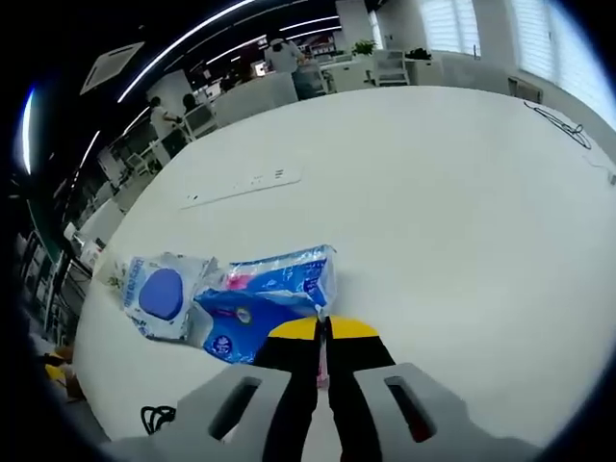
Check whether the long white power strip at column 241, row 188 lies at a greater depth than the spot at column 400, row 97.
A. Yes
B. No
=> B.
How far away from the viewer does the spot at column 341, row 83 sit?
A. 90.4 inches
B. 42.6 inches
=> A.
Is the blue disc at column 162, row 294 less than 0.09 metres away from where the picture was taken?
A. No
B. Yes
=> A.
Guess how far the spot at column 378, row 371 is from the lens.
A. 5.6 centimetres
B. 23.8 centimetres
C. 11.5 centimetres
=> A.
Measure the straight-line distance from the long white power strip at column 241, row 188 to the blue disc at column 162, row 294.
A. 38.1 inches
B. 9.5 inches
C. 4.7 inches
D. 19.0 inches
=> B.
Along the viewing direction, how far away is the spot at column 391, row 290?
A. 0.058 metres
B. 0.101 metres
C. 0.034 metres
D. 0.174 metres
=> D.
